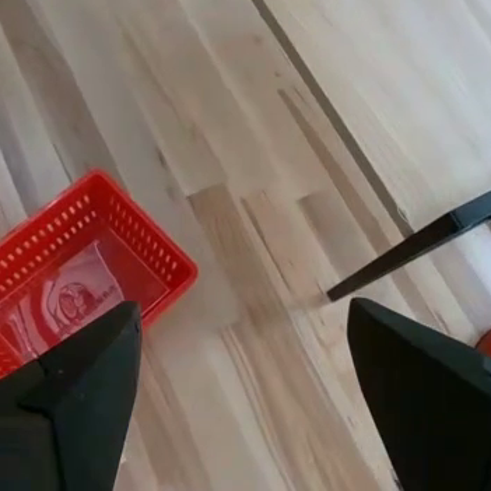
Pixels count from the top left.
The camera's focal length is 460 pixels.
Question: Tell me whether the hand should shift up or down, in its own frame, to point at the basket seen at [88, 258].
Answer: down

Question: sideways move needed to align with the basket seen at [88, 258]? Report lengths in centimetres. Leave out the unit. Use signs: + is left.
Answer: 11.1

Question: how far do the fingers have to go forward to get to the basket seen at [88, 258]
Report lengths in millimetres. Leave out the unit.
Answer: 264

